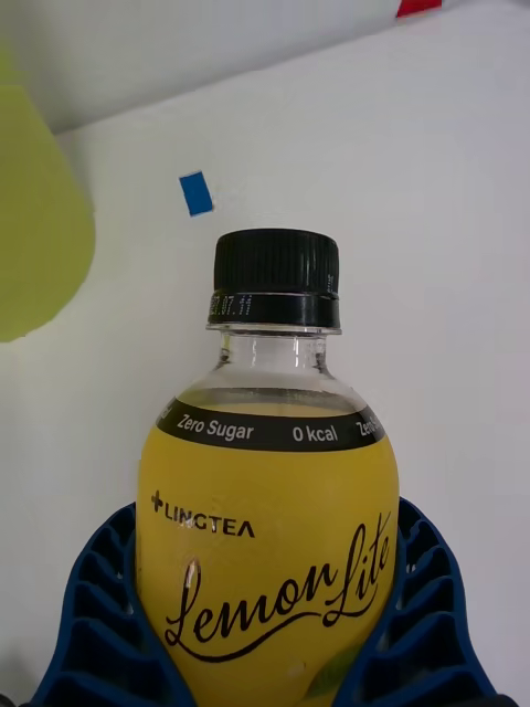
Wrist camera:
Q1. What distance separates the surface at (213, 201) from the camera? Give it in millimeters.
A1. 332 mm

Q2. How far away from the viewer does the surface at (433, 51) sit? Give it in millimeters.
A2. 368 mm

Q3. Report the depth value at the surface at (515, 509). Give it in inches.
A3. 10.3 in

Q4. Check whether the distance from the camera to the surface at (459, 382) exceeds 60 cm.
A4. No

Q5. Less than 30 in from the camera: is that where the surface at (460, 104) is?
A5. Yes

